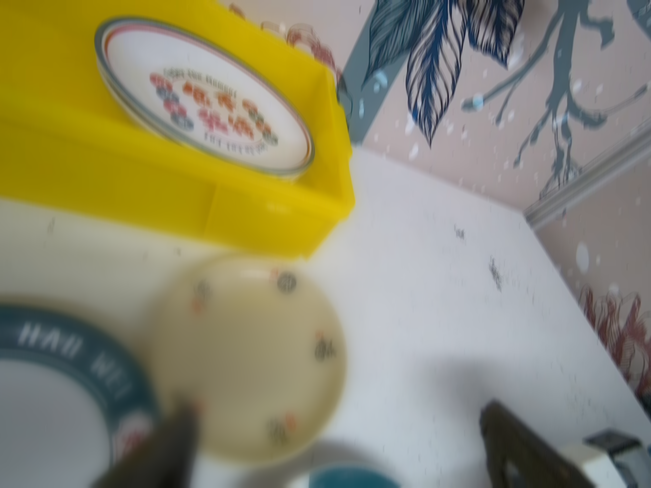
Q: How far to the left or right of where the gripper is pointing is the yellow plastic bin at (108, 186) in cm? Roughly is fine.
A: 16 centimeters to the left
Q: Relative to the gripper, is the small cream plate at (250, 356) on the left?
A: yes
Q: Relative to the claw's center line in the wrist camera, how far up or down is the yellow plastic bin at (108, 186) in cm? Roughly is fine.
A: 3 centimeters up
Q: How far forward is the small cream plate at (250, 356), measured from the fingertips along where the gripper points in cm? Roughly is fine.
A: about 11 centimeters
